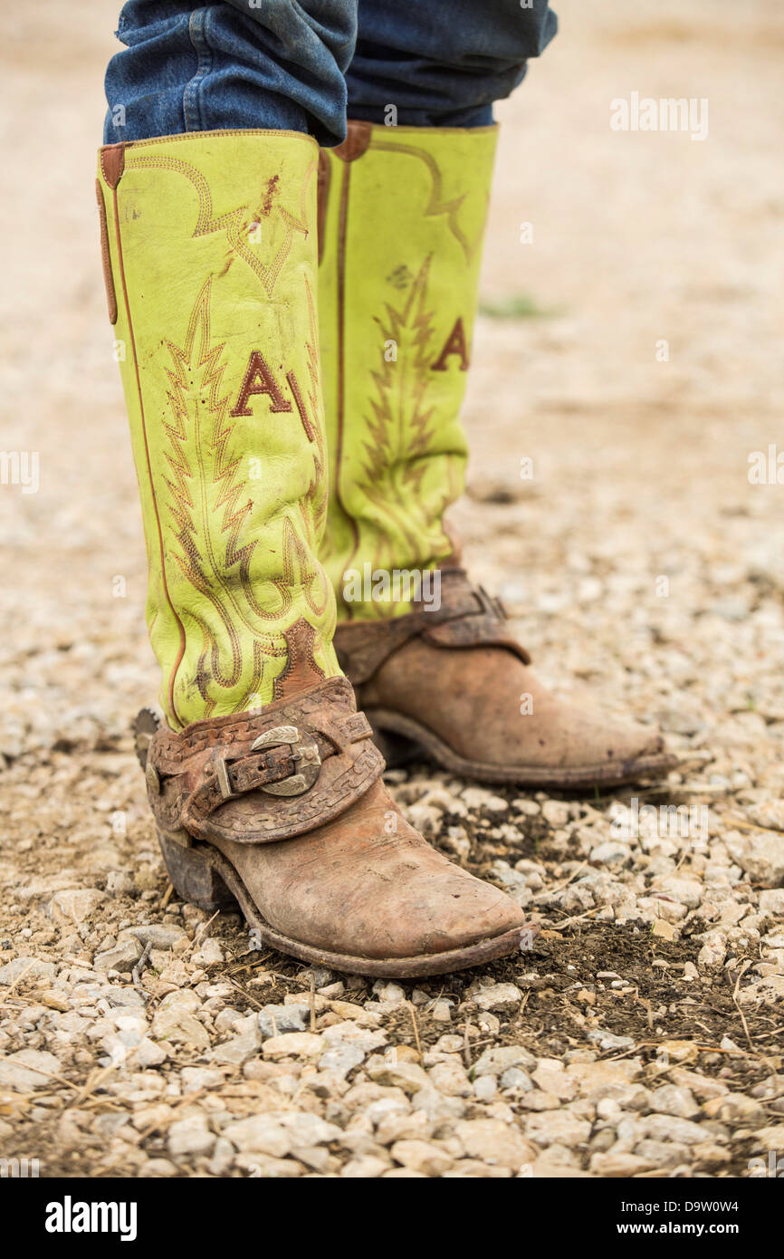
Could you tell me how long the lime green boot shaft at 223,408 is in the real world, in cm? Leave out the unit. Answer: 27.6
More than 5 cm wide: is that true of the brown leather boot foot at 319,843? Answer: Yes.
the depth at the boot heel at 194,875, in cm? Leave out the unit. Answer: 92.0
